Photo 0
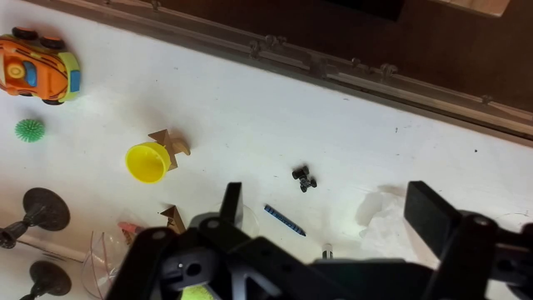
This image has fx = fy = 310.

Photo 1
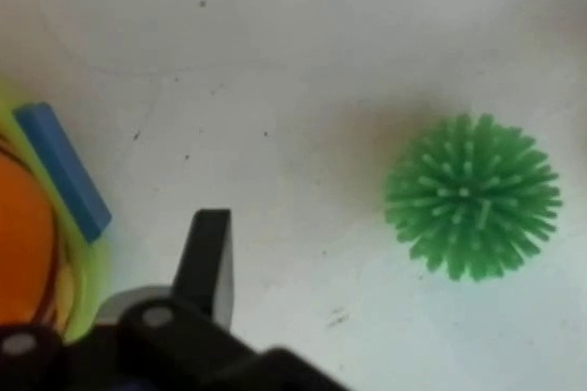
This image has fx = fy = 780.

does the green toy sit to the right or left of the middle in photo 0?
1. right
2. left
2. left
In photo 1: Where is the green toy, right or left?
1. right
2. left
1. right
